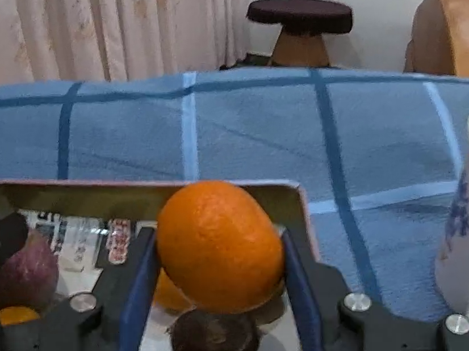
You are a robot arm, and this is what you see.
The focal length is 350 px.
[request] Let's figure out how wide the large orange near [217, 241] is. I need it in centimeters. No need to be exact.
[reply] approximately 4 cm
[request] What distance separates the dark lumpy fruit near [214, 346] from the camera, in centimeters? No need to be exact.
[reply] approximately 13 cm
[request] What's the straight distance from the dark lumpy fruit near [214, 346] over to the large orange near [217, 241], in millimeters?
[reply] approximately 60 mm
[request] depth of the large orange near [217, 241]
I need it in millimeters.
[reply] approximately 98 mm
